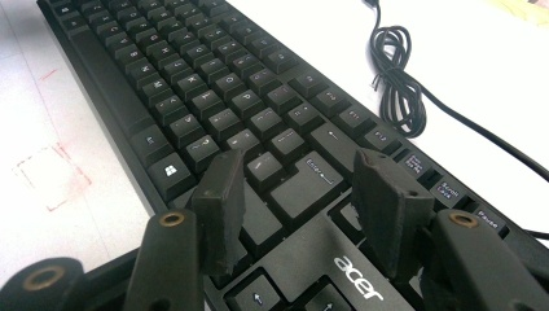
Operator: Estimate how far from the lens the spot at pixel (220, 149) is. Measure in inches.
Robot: roughly 6.0 inches
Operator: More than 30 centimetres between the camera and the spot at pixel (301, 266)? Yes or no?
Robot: no
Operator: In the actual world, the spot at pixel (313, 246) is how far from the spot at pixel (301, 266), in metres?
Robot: roughly 0.010 metres
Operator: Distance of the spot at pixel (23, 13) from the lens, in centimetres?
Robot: roughly 24.9 centimetres
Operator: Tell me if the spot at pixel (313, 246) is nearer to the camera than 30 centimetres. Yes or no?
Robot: yes
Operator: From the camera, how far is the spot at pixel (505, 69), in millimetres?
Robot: roughly 228 millimetres
